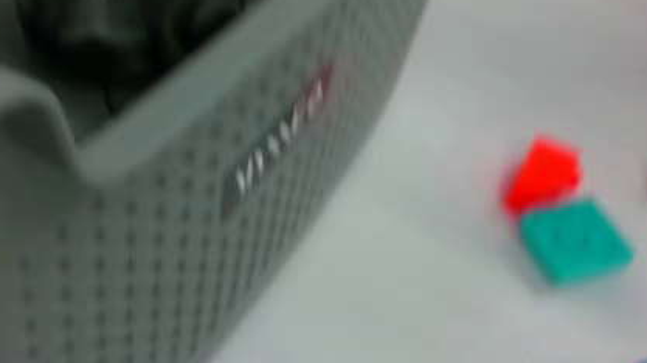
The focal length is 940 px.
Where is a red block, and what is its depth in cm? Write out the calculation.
Pixel: (550, 176)
Edge pixels: (520, 168), (564, 194)
Apparent size = √((564 − 520)² + (194 − 168)²) = 51 px
Real size ≈ 2.1 cm
Distance from the camera = focal length × real size ÷ apparent size = 940 × 2.1 ÷ 51 = 38.7 cm
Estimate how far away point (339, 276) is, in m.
0.361
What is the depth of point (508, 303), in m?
0.360
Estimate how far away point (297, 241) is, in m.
0.343
